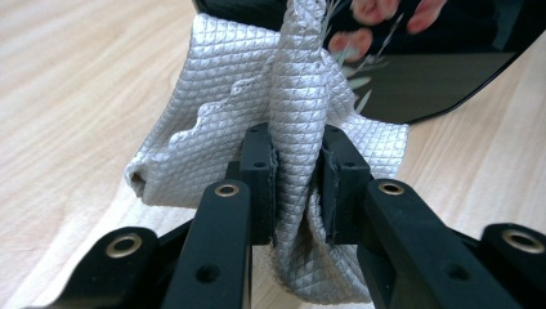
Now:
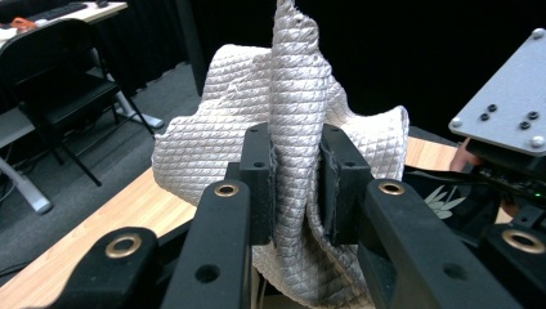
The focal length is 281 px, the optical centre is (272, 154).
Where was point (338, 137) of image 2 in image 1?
on the gripper
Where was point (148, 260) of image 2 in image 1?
on the gripper
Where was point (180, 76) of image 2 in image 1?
out of view
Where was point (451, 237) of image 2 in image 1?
on the gripper
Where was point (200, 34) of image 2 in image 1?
out of view
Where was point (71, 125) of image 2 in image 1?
out of view
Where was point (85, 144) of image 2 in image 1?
out of view
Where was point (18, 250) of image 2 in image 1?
out of view
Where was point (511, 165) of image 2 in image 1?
out of view
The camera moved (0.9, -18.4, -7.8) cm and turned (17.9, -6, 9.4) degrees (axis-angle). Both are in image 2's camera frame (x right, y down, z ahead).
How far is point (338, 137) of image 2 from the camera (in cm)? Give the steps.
Match in image 1: it moves with the camera, so can't triangulate
Depth by eye ~ 9.8 cm
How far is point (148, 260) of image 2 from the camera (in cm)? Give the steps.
Match in image 1: it moves with the camera, so can't triangulate
Depth by eye ~ 5.7 cm
